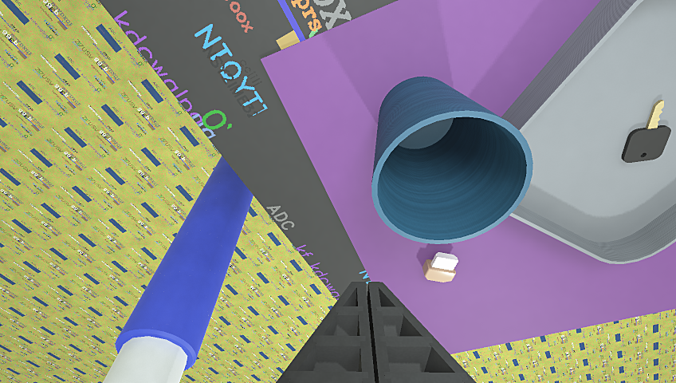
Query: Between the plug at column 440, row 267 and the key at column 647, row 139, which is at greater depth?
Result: the plug
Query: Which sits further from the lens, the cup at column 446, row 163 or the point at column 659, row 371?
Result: the point at column 659, row 371
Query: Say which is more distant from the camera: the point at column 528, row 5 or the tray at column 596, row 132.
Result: the tray at column 596, row 132
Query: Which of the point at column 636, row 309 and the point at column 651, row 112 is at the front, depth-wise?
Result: the point at column 651, row 112
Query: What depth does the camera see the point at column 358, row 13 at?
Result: 22.3 centimetres
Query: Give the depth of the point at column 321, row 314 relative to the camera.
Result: 177.2 centimetres
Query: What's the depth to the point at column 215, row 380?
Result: 213.6 centimetres
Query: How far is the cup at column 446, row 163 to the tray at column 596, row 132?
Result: 12.1 centimetres
